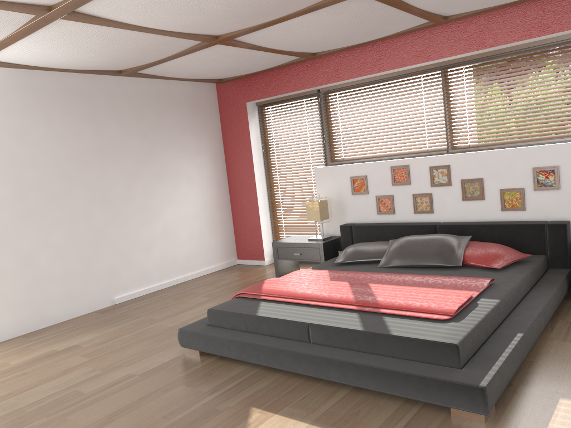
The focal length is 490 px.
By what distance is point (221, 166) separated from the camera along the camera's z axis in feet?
21.5

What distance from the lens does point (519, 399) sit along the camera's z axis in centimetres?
247

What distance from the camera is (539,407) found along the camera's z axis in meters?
2.38

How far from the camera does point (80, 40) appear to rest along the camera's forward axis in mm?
3608

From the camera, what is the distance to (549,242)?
4.06m

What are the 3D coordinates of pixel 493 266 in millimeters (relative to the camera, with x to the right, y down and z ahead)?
(1575, 399, 3740)

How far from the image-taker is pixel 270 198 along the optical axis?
650 cm

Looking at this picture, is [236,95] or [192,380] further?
[236,95]

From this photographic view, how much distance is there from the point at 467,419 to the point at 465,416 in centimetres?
2

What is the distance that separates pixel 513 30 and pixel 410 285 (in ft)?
8.03

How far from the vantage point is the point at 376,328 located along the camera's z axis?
2.81 meters

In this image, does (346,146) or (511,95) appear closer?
(511,95)

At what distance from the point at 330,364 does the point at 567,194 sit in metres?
2.66

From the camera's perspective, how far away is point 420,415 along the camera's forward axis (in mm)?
2425

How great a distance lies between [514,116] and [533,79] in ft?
1.14

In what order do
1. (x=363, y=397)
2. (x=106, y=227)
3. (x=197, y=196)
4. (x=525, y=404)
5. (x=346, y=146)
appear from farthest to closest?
(x=197, y=196) → (x=346, y=146) → (x=106, y=227) → (x=363, y=397) → (x=525, y=404)

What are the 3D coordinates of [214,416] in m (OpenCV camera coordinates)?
(-0.38, 1.08, 2.64)

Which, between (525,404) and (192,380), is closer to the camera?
(525,404)

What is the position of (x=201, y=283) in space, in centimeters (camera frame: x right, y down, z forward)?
(-100, 82, 583)

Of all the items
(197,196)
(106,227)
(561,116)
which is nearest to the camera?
(561,116)

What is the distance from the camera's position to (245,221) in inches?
258

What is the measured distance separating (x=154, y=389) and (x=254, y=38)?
2872 mm

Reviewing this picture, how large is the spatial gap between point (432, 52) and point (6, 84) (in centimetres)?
395
